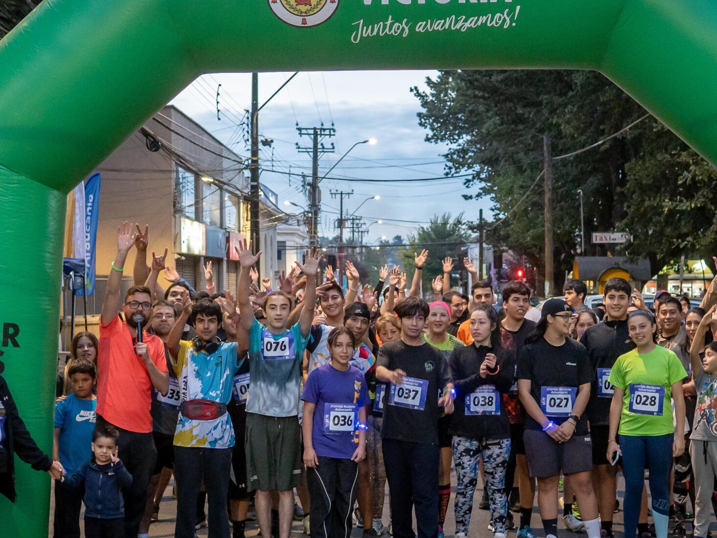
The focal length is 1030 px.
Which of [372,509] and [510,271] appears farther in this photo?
[510,271]

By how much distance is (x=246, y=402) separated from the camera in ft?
24.5

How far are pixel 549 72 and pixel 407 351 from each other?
994 inches

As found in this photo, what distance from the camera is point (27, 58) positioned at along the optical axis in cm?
659

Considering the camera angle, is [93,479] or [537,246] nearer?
[93,479]

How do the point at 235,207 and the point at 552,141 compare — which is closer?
the point at 552,141

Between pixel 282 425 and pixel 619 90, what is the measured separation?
66.9ft

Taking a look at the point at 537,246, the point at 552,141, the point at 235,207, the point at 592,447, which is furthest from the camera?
the point at 235,207

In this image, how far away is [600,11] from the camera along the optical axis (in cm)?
665

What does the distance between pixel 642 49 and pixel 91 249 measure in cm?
957

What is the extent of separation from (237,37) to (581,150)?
22.6m

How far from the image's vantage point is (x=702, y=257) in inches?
873

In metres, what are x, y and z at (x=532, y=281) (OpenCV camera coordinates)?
(8.34, 0.61, 49.28)

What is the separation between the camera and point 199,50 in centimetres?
696

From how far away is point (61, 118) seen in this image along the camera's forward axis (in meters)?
6.62

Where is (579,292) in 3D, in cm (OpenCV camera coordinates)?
(219, 24, 1011)

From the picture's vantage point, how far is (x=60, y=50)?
6582 millimetres

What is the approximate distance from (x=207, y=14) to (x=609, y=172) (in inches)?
1059

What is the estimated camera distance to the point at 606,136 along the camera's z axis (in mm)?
28443

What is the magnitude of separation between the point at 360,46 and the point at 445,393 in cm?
248

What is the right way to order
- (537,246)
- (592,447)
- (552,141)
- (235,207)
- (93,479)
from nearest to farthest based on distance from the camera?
1. (93,479)
2. (592,447)
3. (552,141)
4. (537,246)
5. (235,207)

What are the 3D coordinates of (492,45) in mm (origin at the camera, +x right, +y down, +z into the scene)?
(893, -1485, 6839)

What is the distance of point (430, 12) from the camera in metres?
6.76
